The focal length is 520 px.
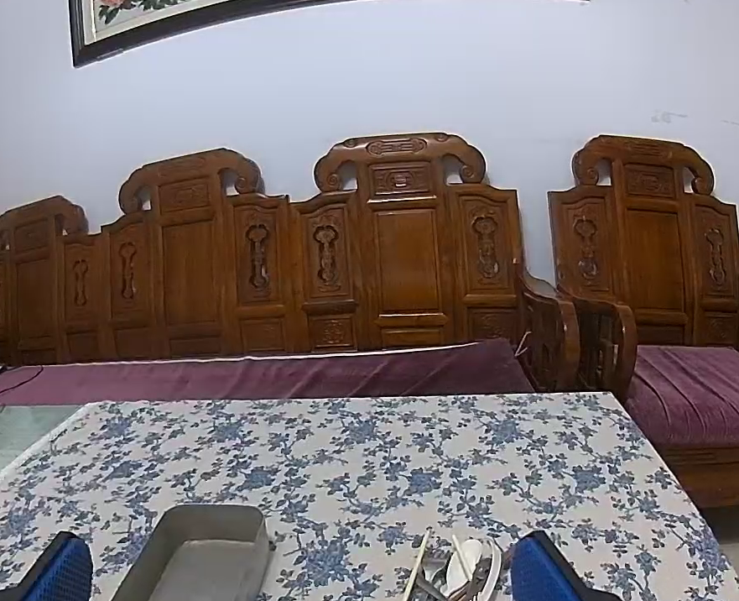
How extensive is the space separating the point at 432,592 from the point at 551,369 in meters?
0.731

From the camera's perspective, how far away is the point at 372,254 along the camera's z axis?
158.9 centimetres

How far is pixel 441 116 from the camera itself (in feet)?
5.097

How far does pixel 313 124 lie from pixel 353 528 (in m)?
1.338

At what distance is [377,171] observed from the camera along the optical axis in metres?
1.584

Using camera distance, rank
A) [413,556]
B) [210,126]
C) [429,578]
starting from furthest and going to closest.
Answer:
[210,126] → [413,556] → [429,578]

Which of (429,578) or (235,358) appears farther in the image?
(235,358)

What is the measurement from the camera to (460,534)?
54.8 cm

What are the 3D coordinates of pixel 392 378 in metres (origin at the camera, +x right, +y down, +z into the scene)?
(0.059, 0.199, 1.316)

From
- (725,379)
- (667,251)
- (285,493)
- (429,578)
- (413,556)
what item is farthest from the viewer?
(667,251)

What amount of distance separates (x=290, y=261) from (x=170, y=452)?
0.924m

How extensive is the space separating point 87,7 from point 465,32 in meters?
1.372

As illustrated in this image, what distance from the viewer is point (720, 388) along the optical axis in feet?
3.519

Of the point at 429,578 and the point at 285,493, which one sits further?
the point at 285,493

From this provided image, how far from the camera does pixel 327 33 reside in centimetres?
153.3

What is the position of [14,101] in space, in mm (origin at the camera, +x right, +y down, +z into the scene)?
(-1399, -909, 1661)

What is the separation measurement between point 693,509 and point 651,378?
0.667m

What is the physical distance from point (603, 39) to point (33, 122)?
2.098m

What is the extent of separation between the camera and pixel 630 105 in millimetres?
1466

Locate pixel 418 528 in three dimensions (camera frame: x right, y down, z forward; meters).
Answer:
(0.062, 0.264, 0.565)

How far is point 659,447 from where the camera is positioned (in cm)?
93.4

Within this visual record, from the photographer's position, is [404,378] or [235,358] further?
[235,358]

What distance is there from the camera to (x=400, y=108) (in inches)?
61.49
